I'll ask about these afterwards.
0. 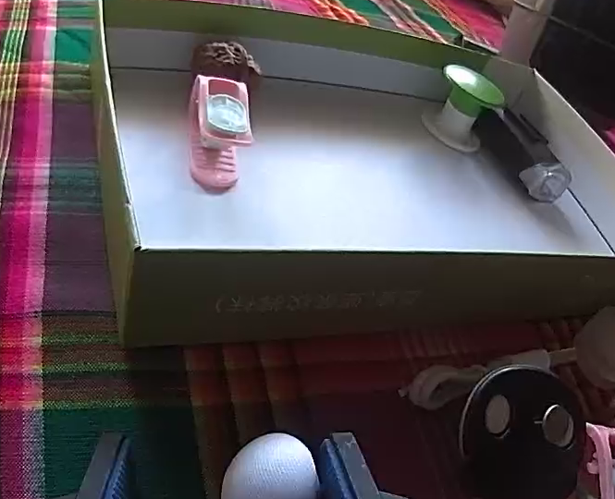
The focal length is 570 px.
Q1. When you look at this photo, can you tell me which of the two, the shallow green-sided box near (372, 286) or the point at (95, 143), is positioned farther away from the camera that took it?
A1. The point at (95, 143)

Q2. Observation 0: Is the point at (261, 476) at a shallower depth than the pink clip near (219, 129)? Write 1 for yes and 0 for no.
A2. 1

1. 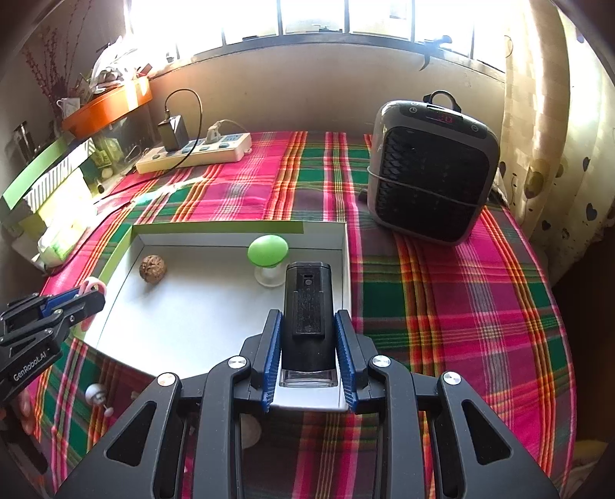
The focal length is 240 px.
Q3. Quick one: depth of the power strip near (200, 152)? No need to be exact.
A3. 356mm

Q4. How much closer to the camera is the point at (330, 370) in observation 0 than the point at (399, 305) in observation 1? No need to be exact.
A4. 28mm

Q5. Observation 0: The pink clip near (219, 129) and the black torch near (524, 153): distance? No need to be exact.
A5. 155mm

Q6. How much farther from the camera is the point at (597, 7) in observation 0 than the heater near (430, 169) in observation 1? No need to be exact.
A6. 146mm

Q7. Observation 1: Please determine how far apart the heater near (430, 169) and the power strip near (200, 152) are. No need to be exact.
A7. 361mm

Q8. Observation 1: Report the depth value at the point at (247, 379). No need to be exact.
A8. 74mm

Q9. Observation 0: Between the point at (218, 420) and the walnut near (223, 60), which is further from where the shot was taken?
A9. The walnut near (223, 60)

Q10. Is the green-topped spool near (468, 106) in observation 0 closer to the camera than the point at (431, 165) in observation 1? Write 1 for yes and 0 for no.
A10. 0

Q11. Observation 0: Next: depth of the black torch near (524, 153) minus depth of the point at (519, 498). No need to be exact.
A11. 121mm

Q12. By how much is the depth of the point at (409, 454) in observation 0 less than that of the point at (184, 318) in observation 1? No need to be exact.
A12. 37mm

